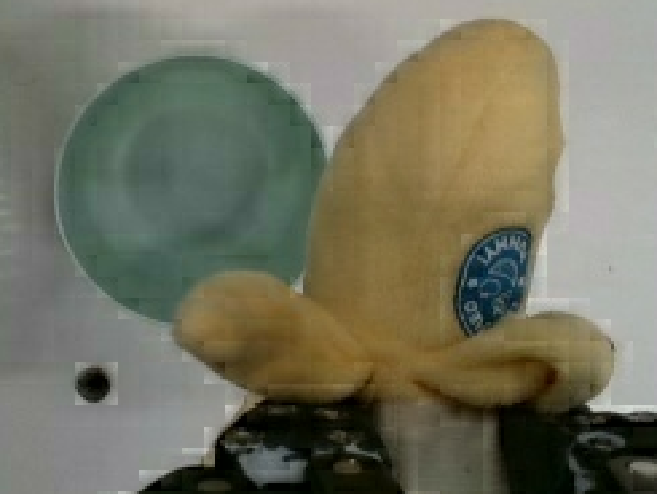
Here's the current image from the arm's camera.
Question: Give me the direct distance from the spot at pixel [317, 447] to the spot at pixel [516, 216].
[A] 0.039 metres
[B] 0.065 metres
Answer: B

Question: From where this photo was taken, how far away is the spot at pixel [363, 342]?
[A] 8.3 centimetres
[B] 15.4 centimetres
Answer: B

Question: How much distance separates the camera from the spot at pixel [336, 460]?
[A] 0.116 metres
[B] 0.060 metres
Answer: A

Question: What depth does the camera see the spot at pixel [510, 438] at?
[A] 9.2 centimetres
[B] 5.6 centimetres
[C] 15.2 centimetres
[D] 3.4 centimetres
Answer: C

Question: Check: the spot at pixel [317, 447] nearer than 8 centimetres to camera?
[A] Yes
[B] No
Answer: B

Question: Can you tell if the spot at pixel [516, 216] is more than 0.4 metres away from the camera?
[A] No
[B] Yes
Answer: A

